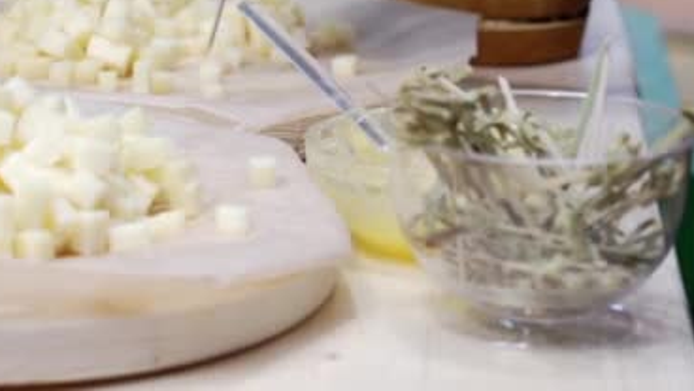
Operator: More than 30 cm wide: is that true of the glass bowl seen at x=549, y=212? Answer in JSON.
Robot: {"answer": false}
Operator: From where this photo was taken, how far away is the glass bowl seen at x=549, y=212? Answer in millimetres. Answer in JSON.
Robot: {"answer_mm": 1011}
